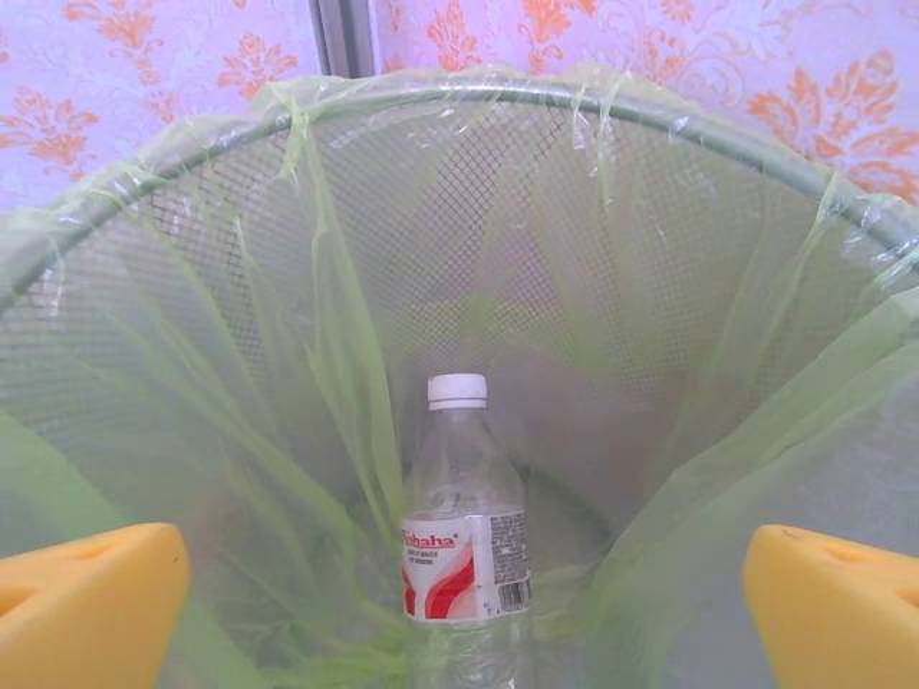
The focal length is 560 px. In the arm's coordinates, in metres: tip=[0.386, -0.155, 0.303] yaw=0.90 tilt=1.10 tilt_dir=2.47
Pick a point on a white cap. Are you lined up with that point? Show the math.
White cap: at (457, 391)
Spot straight below the gripper: (465, 680)
Offset right in the picture: about -0.004 m
Offset up in the picture: about 0.129 m
Picture right, in the arm's axes = (cos(yaw), sin(yaw)) = (cos(0.90), sin(0.90)) = (0.622, 0.783)
Picture up, in the arm's axes = (-sin(yaw), cos(yaw)) = (-0.783, 0.622)
Move = offset right * picture right + offset up * picture up = -0.004 * (0.622, 0.783) + 0.129 * (-0.783, 0.622) = (-0.103, 0.077) m
Target = tip + move = (0.386, -0.155) + (-0.103, 0.077) = (0.283, -0.078) m
Length of the move = sqrt((-0.103)^2 + 0.077^2) = 0.129 m
Lined up (within 0.02 m)? 0.129 >= 0.02, so no
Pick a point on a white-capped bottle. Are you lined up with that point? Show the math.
White-capped bottle: at (464, 524)
Spot straight below the gripper: (465, 680)
Offset right in the picture: about 0.000 m
Offset up in the picture: about 0.061 m
Picture right, in the arm's axes = (cos(yaw), sin(yaw)) = (cos(0.90), sin(0.90)) = (0.622, 0.783)
Picture up, in the arm's axes = (-sin(yaw), cos(yaw)) = (-0.783, 0.622)
Move = offset right * picture right + offset up * picture up = 0.000 * (0.622, 0.783) + 0.061 * (-0.783, 0.622) = (-0.048, 0.038) m
Target = tip + move = (0.386, -0.155) + (-0.048, 0.038) = (0.338, -0.117) m
Length of the move = sqrt((-0.048)^2 + 0.038^2) = 0.061 m
Lined up (within 0.02 m)? 0.061 >= 0.02, so no
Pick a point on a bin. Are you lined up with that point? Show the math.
Bin: at (681, 302)
Spot straight below the gripper: (465, 680)
Offset right in the picture: about 0.083 m
Offset up in the picture: about 0.112 m
Picture right, in the arm's axes = (cos(yaw), sin(yaw)) = (cos(0.90), sin(0.90)) = (0.622, 0.783)
Picture up, in the arm's axes = (-sin(yaw), cos(yaw)) = (-0.783, 0.622)
Move = offset right * picture right + offset up * picture up = 0.083 * (0.622, 0.783) + 0.112 * (-0.783, 0.622) = (-0.036, 0.135) m
Target = tip + move = (0.386, -0.155) + (-0.036, 0.135) = (0.350, -0.020) m
Length of the move = sqrt((-0.036)^2 + 0.135^2) = 0.140 m
Lined up (within 0.02 m)? 0.140 >= 0.02, so no
